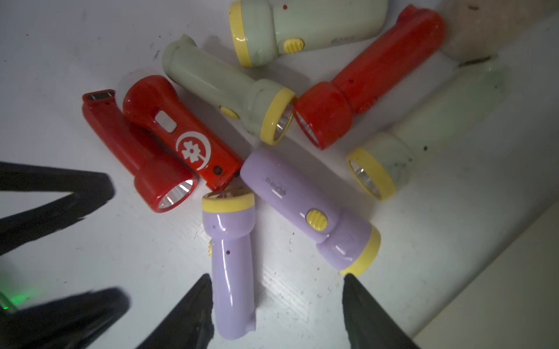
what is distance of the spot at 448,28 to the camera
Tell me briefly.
Maybe 15.0 centimetres.

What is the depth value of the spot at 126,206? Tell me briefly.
About 21.7 centimetres.

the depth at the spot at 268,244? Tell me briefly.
Estimated at 19.6 centimetres.

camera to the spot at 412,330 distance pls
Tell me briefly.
18.1 centimetres, roughly.

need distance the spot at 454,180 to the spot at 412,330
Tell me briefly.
They're about 13.4 centimetres apart.

